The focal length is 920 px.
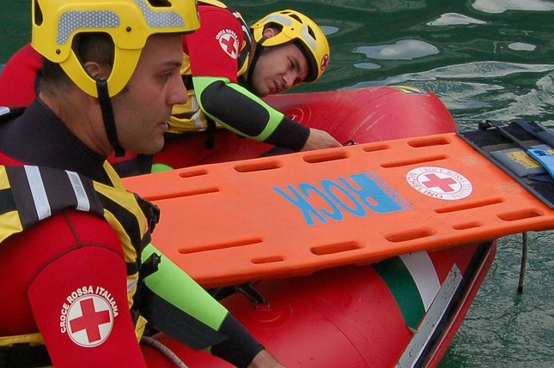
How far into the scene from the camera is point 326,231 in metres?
3.08

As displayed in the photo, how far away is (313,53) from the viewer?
4.14 m

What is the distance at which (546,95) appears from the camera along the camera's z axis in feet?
19.9

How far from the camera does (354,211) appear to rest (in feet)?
10.6

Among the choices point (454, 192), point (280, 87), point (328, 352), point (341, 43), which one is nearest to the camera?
point (328, 352)

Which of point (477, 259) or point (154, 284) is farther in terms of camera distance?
point (477, 259)

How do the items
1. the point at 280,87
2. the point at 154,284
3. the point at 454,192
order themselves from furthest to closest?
the point at 280,87
the point at 454,192
the point at 154,284

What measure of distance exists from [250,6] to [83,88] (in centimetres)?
544

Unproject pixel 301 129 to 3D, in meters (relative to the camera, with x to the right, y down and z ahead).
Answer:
(0.10, -0.22, 3.85)

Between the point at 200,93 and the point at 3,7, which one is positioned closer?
the point at 200,93

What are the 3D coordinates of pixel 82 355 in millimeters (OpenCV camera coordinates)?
(-343, 305, 1594)

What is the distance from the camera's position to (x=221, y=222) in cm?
307

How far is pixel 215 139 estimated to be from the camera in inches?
166

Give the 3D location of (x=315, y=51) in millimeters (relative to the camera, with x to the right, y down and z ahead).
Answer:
(164, -591, 4154)

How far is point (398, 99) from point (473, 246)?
3.27ft

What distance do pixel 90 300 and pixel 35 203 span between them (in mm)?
198

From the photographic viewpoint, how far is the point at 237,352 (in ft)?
7.68

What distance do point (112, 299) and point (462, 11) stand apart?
6.05m

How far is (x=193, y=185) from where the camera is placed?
131 inches

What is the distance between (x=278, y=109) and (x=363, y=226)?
1415mm

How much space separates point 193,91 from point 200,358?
55.6 inches

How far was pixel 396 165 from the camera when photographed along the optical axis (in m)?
3.58

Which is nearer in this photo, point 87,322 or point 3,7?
point 87,322
